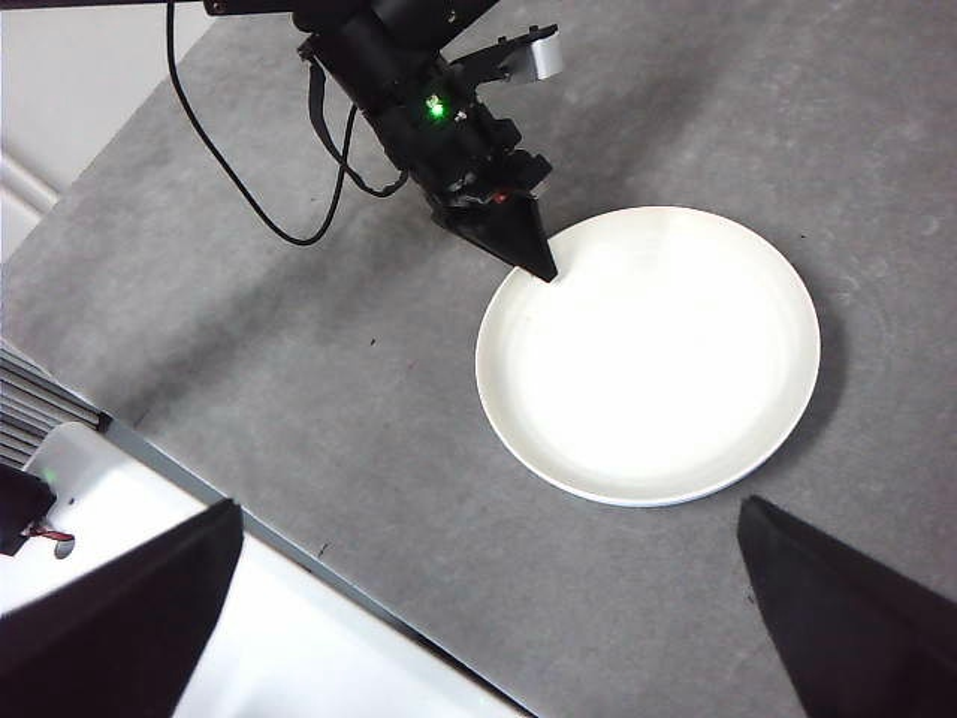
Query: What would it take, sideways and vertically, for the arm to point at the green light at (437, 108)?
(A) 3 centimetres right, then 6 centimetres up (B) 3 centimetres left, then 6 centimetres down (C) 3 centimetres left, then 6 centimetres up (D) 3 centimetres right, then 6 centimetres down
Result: C
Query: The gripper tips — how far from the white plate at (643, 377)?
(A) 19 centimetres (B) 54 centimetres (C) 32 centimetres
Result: C
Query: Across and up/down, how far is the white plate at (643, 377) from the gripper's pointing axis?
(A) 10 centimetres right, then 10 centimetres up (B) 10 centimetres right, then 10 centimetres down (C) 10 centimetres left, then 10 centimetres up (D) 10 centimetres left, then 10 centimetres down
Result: B
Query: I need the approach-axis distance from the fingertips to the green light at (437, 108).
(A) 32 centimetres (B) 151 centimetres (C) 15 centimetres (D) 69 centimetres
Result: A
